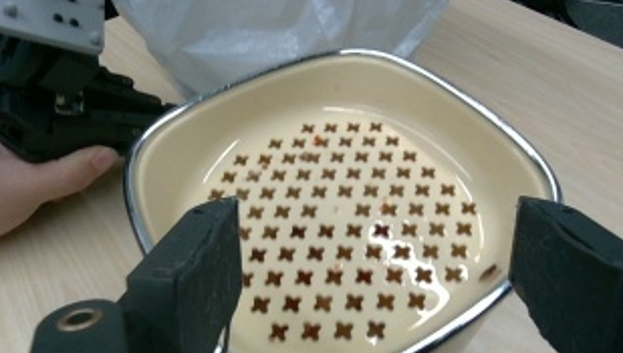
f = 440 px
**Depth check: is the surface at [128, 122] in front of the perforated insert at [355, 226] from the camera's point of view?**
no

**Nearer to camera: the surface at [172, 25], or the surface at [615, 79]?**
the surface at [172, 25]

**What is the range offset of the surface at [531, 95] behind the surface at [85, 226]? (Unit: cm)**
7.2 centimeters

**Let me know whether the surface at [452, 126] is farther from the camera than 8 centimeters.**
yes

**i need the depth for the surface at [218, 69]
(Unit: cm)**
26.4 centimeters

